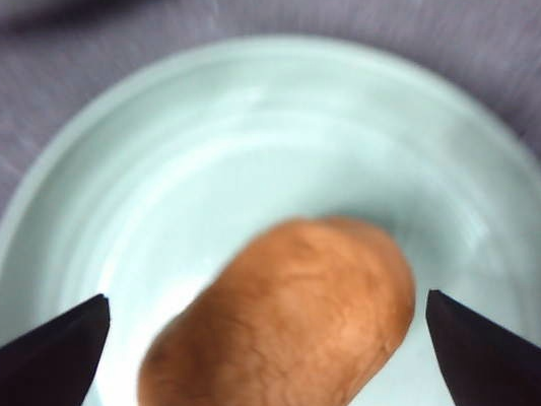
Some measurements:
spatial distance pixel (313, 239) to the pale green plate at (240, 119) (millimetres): 66
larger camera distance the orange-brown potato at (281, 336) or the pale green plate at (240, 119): pale green plate
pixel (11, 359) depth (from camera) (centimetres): 8.5
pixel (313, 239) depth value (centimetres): 12.0
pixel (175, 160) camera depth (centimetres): 17.1
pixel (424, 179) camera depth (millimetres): 159
